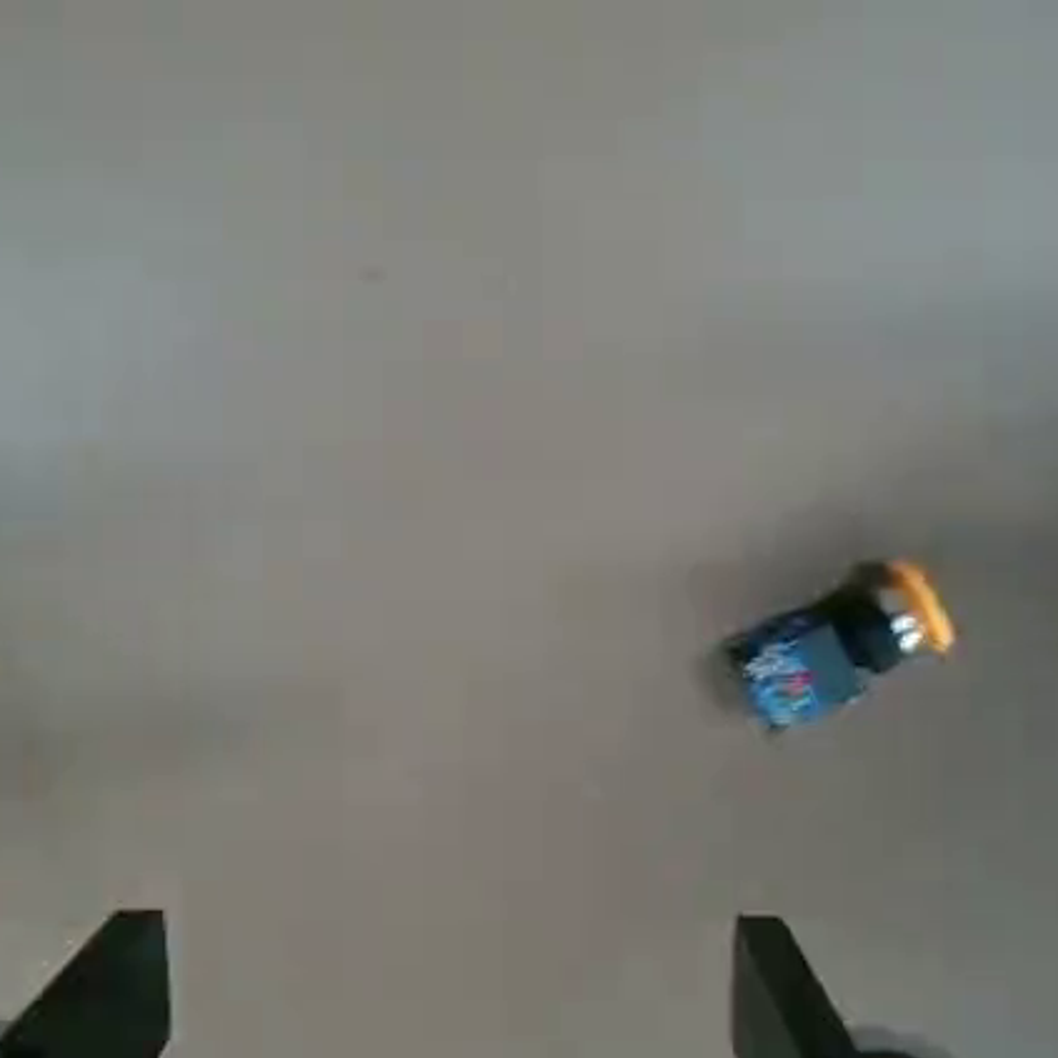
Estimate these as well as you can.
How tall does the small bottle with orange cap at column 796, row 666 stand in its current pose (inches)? 1.1
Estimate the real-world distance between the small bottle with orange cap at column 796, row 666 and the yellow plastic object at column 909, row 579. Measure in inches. 2.1
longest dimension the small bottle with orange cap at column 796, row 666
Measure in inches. 3.0
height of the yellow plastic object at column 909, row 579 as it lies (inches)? 1.2
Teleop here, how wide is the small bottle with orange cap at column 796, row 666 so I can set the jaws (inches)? 1.5
